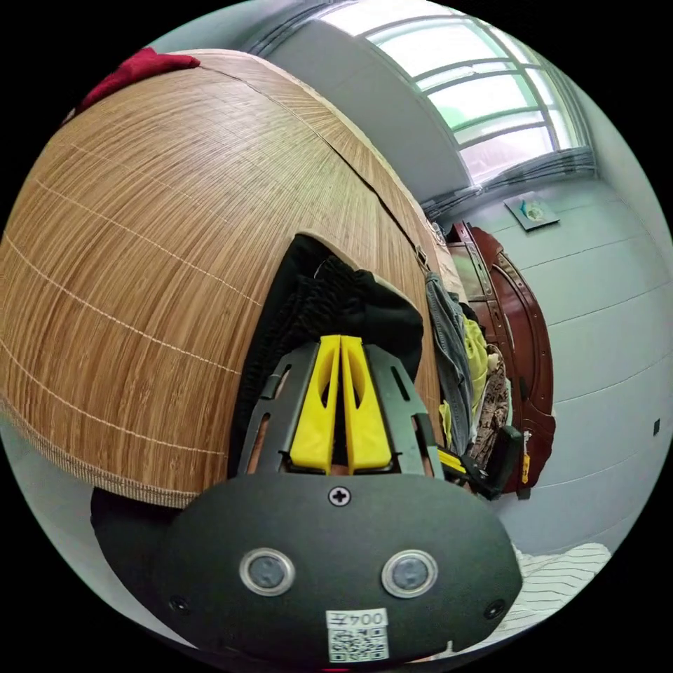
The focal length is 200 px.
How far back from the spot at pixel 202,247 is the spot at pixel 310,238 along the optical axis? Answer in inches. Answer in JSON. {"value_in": 4.0}
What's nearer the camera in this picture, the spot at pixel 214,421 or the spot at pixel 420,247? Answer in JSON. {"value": "spot at pixel 214,421"}
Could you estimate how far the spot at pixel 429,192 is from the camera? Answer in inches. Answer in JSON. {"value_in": 78.4}
